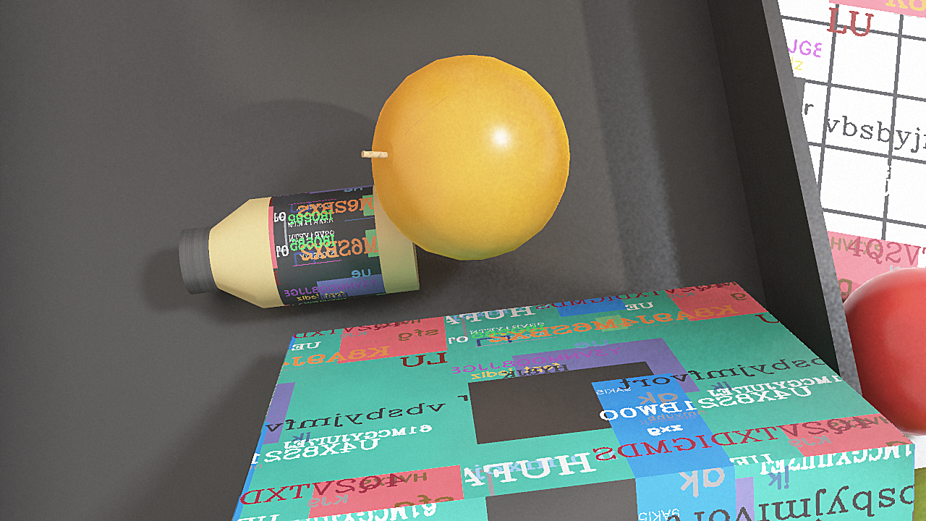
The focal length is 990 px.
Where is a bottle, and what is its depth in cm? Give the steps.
Position in the image: (301, 250)
Opposite edges: (290, 195), (303, 303)
Apparent span = sqrt((303 - 290)**2 + (303 - 195)**2) = 109 px
Real span ~ 4.9 cm
Depth = focal length * real span / apparent span = 990 * 4.9 / 109 = 44.5 cm
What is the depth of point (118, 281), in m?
0.475
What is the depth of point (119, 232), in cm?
48.1
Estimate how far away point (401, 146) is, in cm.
37.7
